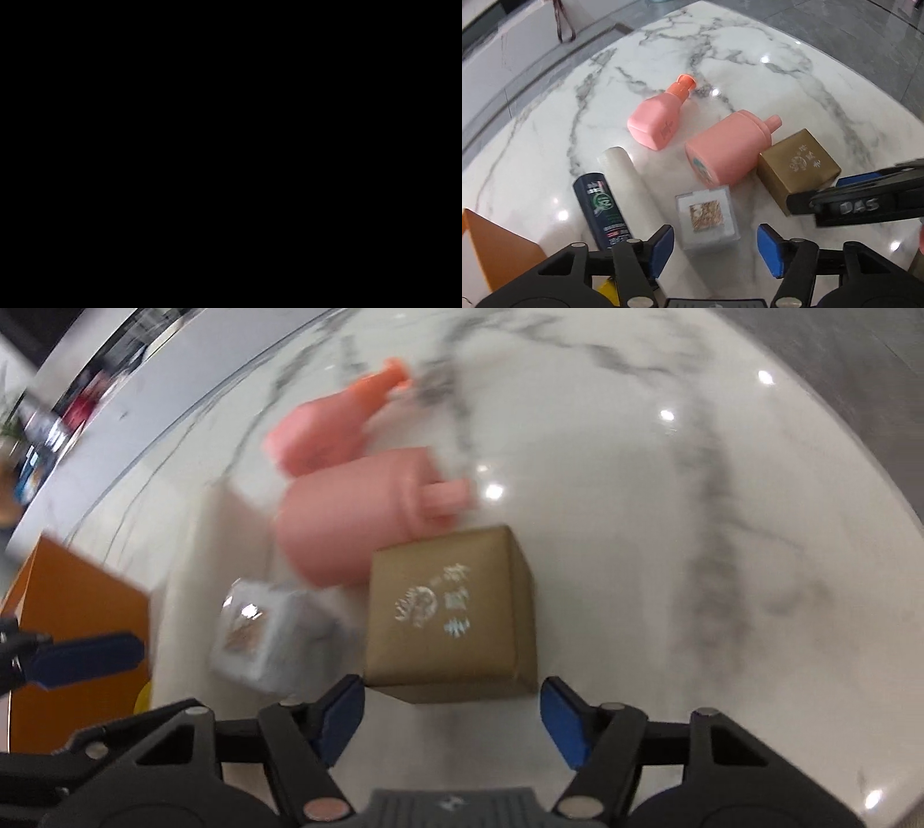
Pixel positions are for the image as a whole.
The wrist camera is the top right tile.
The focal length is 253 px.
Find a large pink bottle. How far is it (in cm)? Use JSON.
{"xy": [731, 150], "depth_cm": 21.6}
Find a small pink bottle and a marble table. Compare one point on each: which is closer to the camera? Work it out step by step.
Small pink bottle: at (656, 120), depth ≈ 25.2 cm
Marble table: at (748, 45), depth ≈ 37.1 cm
Comparison: 25.2 < 37.1
Closer to the camera: small pink bottle
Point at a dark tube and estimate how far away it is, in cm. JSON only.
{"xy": [602, 211], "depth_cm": 21.5}
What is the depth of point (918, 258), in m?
0.20
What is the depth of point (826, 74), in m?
0.33
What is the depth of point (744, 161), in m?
0.22
